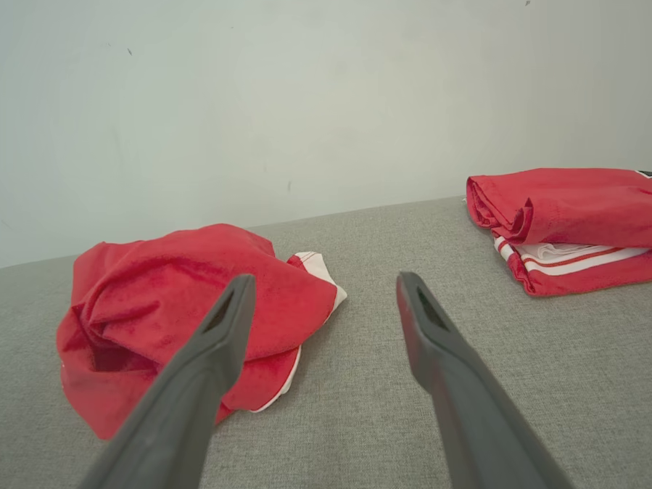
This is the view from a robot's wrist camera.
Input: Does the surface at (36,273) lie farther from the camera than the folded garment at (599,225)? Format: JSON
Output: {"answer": true}
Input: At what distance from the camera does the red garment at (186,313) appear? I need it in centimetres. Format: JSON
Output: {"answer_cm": 20.8}
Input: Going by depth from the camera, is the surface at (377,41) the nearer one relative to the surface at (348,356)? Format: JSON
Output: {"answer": false}
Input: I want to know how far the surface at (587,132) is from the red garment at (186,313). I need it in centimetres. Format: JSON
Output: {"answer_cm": 64.6}
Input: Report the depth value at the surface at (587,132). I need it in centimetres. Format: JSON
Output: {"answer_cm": 55.7}
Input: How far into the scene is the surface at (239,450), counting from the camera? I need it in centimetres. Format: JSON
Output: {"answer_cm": 19.2}
